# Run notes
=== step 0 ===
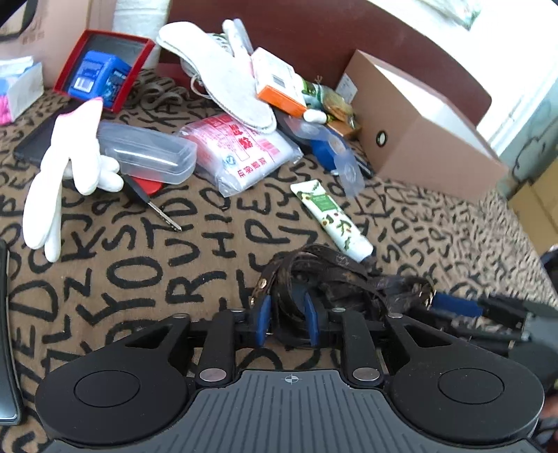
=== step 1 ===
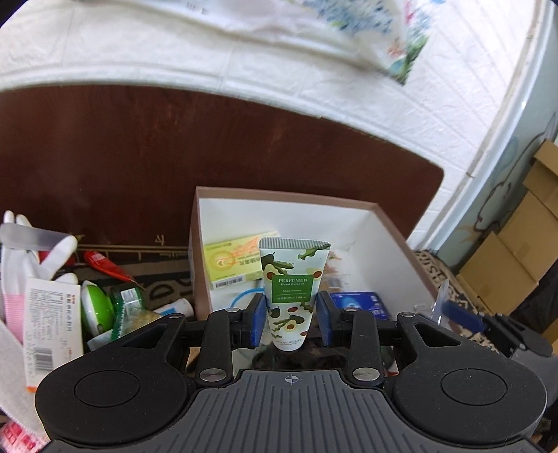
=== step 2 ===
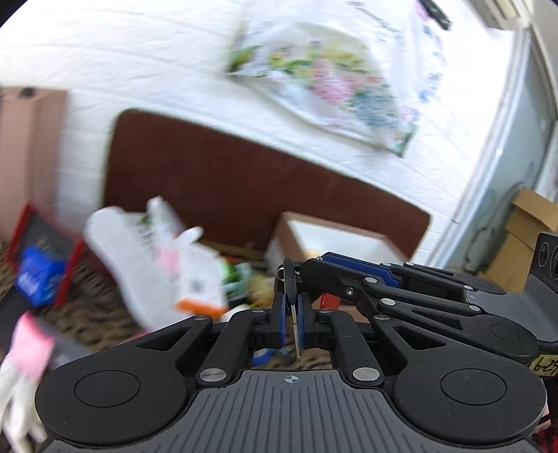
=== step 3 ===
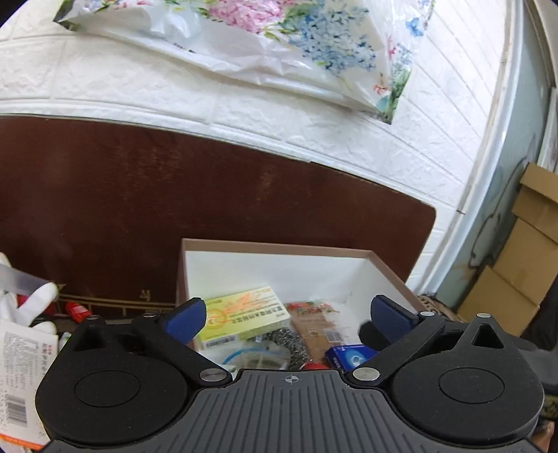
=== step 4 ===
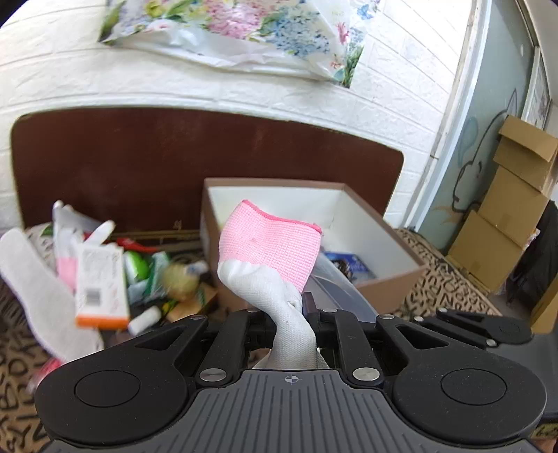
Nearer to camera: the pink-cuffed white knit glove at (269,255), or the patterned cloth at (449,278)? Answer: the pink-cuffed white knit glove
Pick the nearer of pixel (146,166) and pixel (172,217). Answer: pixel (146,166)
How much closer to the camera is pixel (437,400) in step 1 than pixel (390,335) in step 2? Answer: 31 mm
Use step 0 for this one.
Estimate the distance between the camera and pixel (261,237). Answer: approx. 217 mm
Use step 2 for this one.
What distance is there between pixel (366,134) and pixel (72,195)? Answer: approx. 633 mm
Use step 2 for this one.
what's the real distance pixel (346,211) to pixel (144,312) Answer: approx. 479 mm
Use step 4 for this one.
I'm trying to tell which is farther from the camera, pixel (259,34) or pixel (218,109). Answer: pixel (218,109)
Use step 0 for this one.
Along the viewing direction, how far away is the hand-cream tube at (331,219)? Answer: approx. 243 mm
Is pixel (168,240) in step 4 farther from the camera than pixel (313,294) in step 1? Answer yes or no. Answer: yes
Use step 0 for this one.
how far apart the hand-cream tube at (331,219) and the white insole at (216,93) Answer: approx. 182 mm
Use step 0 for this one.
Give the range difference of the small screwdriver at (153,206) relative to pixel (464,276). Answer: approx. -108 mm
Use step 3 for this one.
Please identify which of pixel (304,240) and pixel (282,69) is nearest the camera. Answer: pixel (282,69)
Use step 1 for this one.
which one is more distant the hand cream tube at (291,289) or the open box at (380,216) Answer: the open box
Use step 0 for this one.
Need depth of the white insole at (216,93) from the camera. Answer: approx. 244 mm
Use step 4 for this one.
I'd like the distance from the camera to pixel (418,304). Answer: approx. 478 mm
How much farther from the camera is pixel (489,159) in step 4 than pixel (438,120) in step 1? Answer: 538 mm
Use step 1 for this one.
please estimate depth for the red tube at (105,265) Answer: approx. 290 mm
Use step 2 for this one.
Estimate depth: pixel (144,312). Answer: approx. 268 mm
